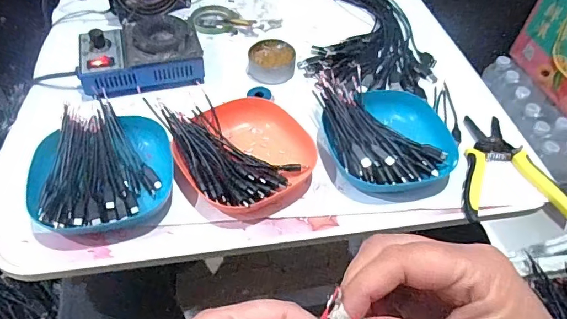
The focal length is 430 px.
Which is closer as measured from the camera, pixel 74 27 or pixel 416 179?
pixel 416 179

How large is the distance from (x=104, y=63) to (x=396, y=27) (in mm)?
420

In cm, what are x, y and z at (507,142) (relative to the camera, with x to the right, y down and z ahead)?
(26.4, -2.0, 51.2)

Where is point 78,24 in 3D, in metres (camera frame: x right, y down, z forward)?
(-0.304, -0.200, 0.627)

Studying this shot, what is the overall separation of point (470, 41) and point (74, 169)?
39.62 inches

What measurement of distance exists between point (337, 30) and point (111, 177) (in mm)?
399

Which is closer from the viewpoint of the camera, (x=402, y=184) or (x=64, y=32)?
(x=402, y=184)

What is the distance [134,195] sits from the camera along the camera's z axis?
1.414ft

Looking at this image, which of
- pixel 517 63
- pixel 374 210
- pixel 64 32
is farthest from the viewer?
pixel 517 63

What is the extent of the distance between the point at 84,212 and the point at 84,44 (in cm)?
25.2

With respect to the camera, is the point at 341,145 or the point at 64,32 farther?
the point at 64,32

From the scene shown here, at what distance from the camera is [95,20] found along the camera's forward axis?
25.24 inches

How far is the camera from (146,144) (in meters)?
0.470

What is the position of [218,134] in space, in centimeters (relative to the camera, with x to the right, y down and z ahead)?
(-7.3, -2.9, 48.1)

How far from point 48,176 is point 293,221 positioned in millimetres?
251

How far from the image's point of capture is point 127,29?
555mm

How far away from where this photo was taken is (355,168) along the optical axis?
45.9 cm

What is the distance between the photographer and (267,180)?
433mm

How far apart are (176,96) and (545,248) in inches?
26.63

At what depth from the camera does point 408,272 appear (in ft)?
0.649

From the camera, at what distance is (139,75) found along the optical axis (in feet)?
1.709

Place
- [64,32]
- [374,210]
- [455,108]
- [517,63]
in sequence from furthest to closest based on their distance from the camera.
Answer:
1. [517,63]
2. [64,32]
3. [455,108]
4. [374,210]

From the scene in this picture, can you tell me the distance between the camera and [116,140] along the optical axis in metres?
0.465
